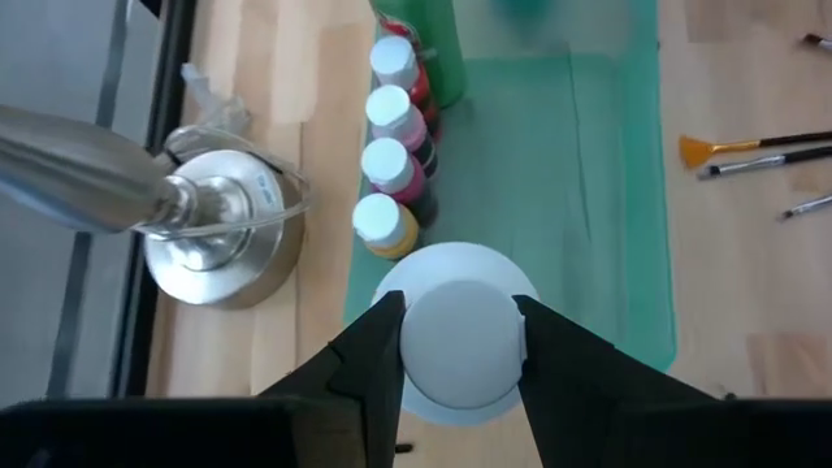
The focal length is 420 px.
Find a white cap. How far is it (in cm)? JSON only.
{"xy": [380, 226], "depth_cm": 23.1}
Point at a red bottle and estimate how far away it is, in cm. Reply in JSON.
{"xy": [397, 66], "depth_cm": 24.8}
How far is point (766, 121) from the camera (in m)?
0.30
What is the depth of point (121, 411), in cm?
3.5
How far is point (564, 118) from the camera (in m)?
0.33
